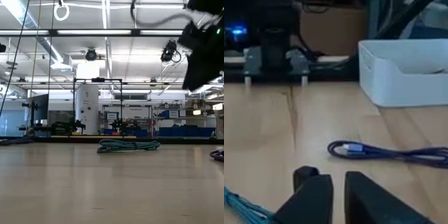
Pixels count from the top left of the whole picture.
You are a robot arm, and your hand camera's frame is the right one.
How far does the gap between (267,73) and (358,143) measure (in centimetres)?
29.8

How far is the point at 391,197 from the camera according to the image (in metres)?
0.088

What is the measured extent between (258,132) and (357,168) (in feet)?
0.536

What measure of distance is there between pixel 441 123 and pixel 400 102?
0.079 m

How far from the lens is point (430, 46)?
2.503ft

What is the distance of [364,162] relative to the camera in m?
0.487

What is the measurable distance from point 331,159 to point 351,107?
0.175 meters

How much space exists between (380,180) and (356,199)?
14.42 inches

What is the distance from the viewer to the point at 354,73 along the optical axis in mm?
779

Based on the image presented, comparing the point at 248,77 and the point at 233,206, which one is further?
the point at 248,77

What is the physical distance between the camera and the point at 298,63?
2.541ft

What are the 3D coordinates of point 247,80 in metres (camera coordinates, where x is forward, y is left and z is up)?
(0.734, 0.167, 0.058)

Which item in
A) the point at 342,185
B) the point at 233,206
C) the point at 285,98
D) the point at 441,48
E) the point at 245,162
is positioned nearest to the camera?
the point at 233,206

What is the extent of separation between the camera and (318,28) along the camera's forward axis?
7.354 ft

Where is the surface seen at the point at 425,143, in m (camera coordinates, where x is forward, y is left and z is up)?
(0.544, -0.121, -0.042)

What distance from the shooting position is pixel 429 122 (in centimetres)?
61.1

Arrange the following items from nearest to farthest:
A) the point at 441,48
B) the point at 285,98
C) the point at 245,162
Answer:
the point at 245,162, the point at 285,98, the point at 441,48

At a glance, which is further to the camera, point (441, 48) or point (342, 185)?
point (441, 48)

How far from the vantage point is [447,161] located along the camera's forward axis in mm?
490

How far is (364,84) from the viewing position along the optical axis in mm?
700

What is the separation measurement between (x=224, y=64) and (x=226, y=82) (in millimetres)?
67

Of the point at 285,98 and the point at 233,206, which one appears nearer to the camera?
the point at 233,206

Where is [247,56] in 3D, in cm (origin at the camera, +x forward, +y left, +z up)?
(79.6, 18.0, 11.3)
